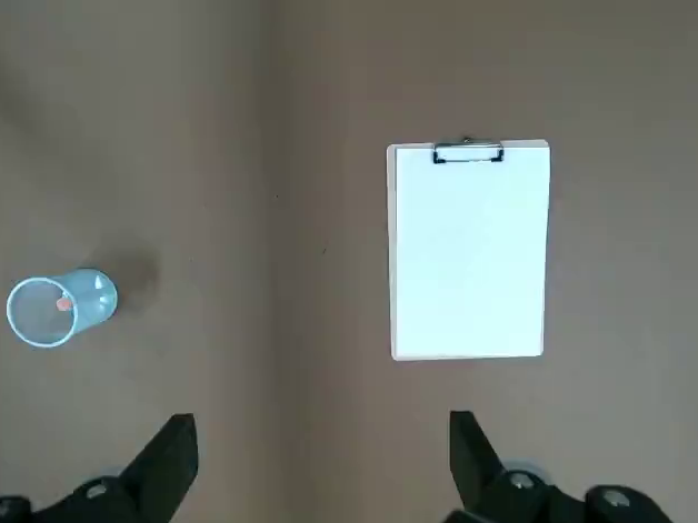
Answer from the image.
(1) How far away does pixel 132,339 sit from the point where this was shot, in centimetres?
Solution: 63.5 centimetres.
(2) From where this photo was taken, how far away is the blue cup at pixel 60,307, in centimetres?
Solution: 57.4 centimetres.
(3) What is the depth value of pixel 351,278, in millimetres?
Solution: 617 millimetres.
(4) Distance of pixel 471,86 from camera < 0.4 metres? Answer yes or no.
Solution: No.
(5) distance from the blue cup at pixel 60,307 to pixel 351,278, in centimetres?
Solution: 39.5 centimetres.
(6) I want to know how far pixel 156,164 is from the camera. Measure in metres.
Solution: 0.600 metres.
